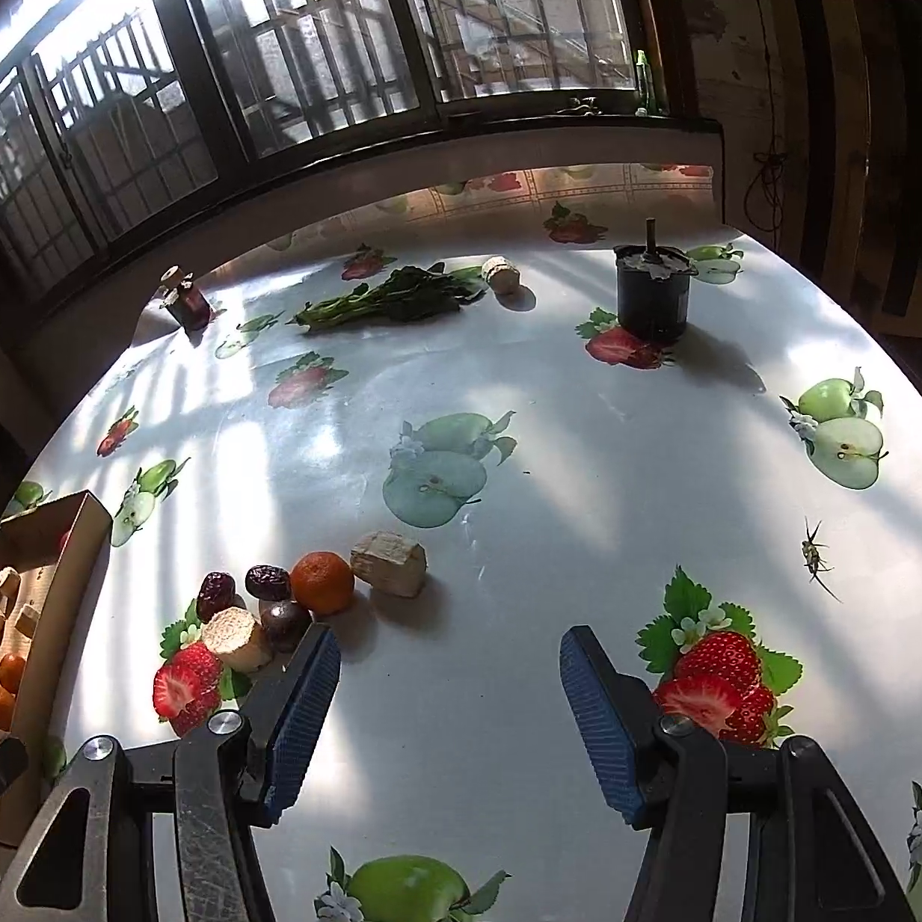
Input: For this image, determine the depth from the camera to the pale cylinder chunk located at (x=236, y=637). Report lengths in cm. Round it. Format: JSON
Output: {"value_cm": 20}
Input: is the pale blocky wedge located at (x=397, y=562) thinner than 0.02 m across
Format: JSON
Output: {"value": false}
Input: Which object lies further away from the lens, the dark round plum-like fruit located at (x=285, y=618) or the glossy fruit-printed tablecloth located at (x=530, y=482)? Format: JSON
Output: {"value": "glossy fruit-printed tablecloth"}
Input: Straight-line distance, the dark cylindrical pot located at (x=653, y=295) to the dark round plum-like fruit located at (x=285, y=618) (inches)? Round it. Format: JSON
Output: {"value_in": 13}
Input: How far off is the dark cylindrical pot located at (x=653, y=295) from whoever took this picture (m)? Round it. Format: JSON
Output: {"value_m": 0.28}
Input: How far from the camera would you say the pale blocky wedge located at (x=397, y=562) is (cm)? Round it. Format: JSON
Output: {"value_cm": 21}
